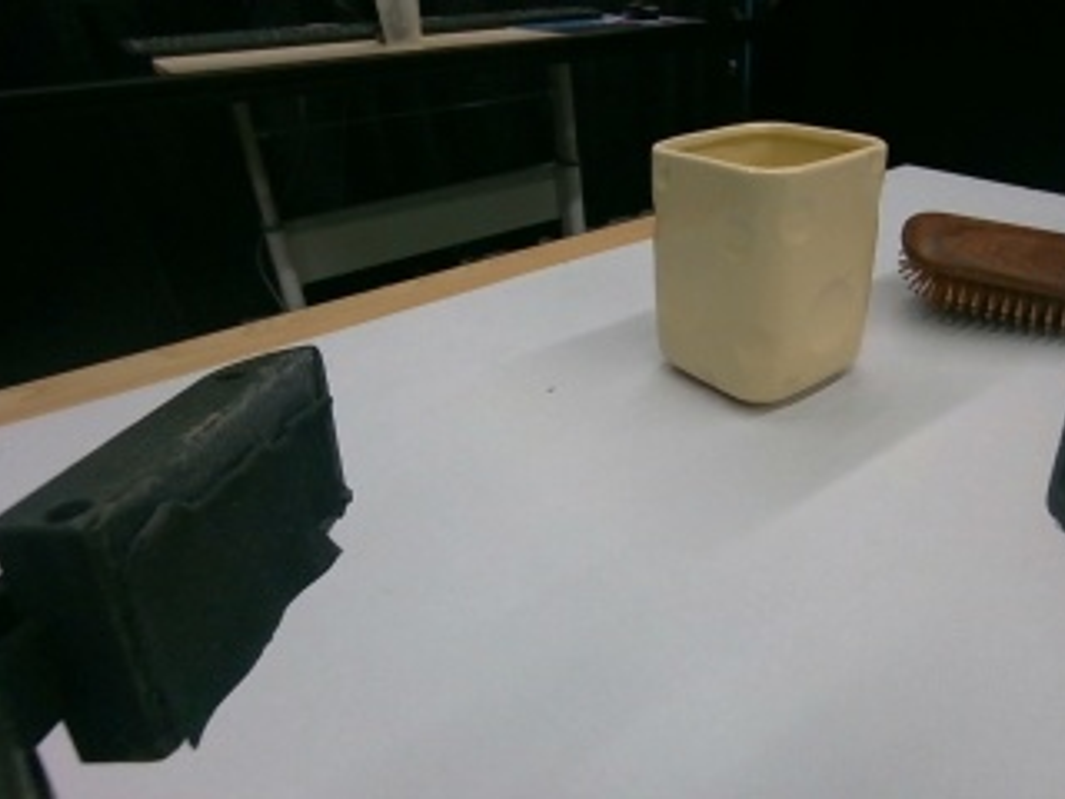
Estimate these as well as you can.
Because of the cup, which side of the frame is the risky lane, left or right?
right

Within the frame, could more equal-width items be lined up side by side to the left of the cup than to its right?
yes

